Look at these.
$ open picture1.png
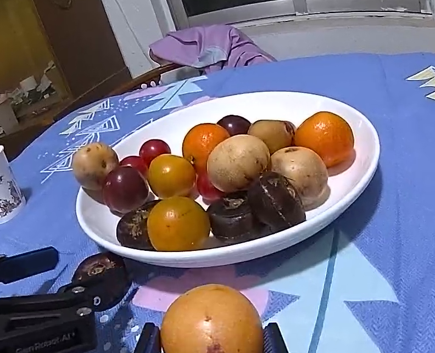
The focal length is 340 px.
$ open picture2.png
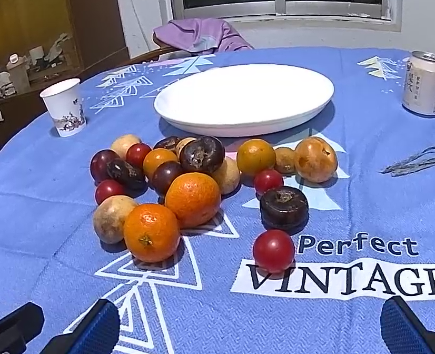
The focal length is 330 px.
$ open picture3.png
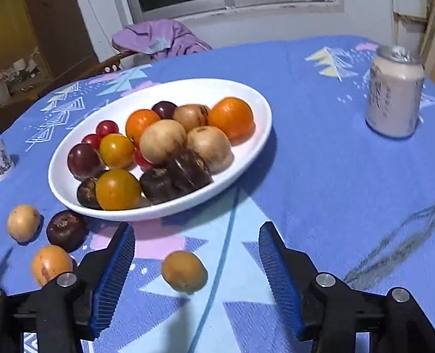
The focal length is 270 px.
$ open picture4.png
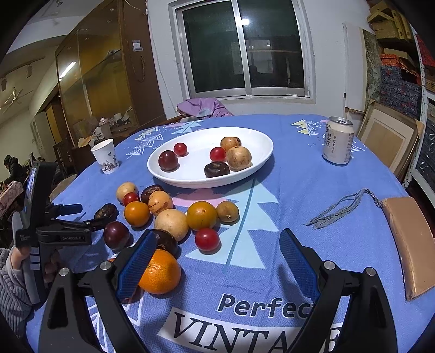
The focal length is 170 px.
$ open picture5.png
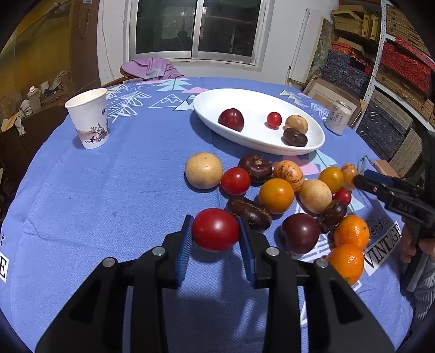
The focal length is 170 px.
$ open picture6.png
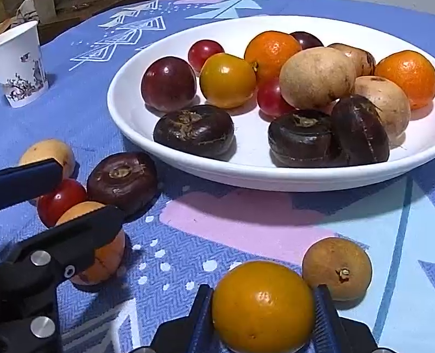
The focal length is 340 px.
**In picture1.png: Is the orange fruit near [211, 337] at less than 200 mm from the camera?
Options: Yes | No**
Yes

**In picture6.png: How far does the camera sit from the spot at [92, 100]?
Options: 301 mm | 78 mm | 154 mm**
301 mm

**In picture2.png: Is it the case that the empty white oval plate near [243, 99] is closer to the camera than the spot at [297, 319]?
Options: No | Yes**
No

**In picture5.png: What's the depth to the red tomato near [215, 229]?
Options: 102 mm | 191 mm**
102 mm

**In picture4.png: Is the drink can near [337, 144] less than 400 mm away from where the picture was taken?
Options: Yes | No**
Yes

